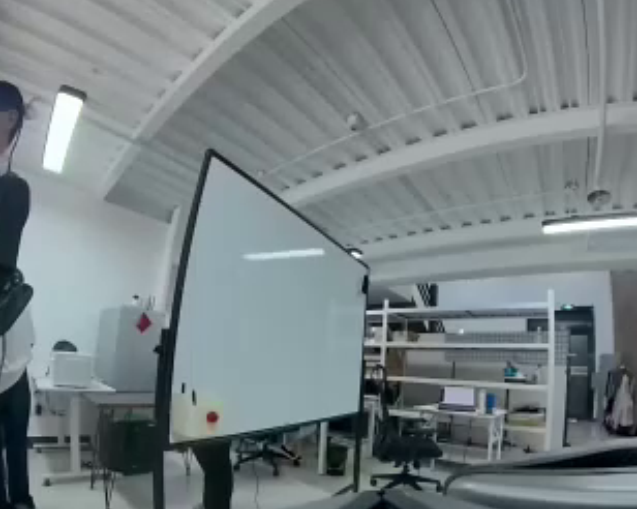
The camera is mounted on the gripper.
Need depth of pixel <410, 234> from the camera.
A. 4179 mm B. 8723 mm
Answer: A.
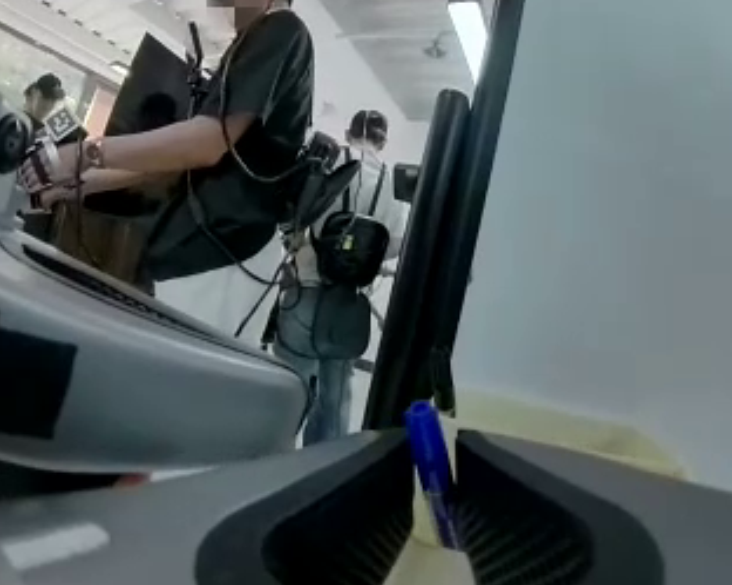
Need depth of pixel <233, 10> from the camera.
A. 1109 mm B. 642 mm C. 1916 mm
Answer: B.
